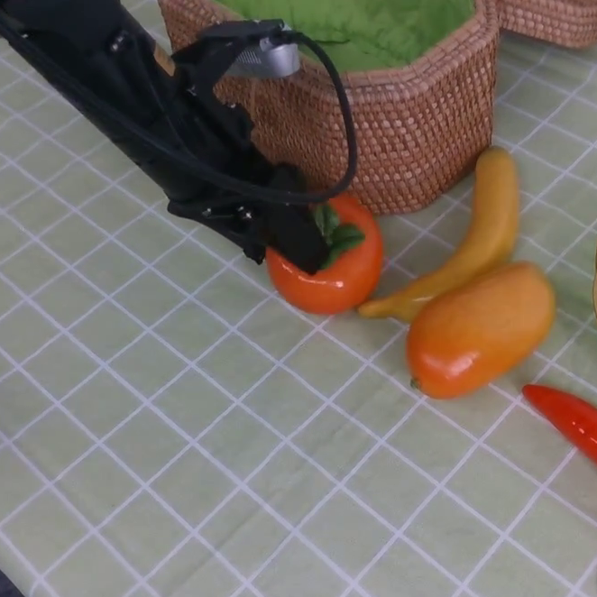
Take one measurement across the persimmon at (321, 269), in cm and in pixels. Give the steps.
Actual size ≈ 8.3 cm
Edge pixels: (286, 300), (376, 223)
Apparent size = sqrt((376 - 286)^2 + (300 - 223)^2) = 118 px
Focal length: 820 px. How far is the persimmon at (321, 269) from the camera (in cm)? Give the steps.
Distance = focal length * actual size / apparent size = 820 * 8.3 / 118 = 57.7 cm
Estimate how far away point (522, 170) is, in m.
0.66
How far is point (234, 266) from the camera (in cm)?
62.8
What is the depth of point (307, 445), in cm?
53.0
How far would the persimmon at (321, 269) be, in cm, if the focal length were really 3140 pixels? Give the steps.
Distance = focal length * actual size / apparent size = 3140 * 8.3 / 118 = 220.9 cm
